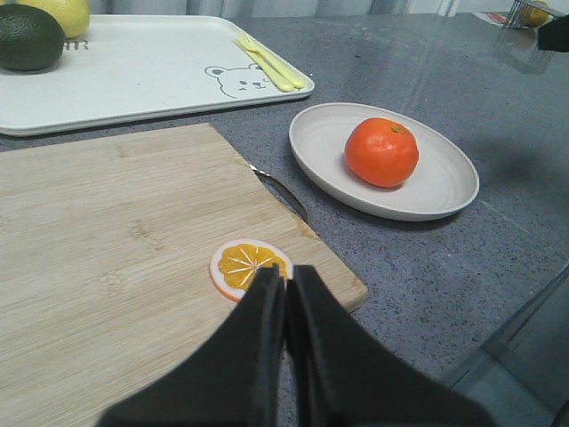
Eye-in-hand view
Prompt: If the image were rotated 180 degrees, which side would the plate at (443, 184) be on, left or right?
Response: left

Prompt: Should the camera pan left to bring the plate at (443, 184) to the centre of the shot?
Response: no

